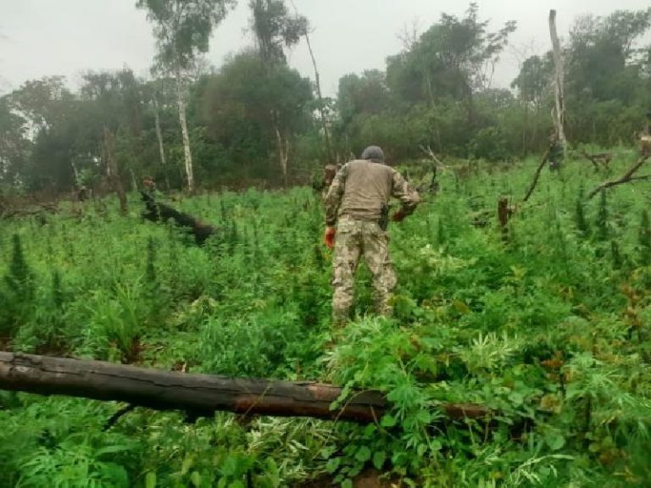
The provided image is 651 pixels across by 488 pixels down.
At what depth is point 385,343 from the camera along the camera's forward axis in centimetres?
388

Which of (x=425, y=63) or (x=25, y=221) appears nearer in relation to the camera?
(x=25, y=221)

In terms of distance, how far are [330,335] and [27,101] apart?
4537 cm

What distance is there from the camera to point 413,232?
26.1 feet

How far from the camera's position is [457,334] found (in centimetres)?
452

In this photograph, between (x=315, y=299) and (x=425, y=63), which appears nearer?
(x=315, y=299)

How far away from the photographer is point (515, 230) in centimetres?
671

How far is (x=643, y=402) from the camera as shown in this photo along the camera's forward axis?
3316mm

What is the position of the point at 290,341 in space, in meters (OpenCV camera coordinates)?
(-0.33, 0.92, 5.09)

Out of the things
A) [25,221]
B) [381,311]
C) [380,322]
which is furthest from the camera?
[25,221]

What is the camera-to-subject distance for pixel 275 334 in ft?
16.4

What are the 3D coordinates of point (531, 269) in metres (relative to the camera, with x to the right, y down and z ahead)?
(2.22, 0.28, 5.84)

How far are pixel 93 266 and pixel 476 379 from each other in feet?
18.9

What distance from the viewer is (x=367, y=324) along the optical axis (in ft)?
14.5

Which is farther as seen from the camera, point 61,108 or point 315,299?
point 61,108

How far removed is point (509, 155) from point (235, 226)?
20605 mm

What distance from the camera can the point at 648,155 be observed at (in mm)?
8008

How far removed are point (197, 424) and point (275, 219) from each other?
302 inches

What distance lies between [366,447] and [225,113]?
30712 mm

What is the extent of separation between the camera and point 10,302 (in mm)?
6250

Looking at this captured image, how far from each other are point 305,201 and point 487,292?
8.88 m

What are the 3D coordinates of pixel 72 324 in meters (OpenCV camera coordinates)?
(-2.81, 0.89, 6.01)

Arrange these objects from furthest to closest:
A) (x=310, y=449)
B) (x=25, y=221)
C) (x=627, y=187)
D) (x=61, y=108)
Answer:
(x=61, y=108), (x=25, y=221), (x=627, y=187), (x=310, y=449)
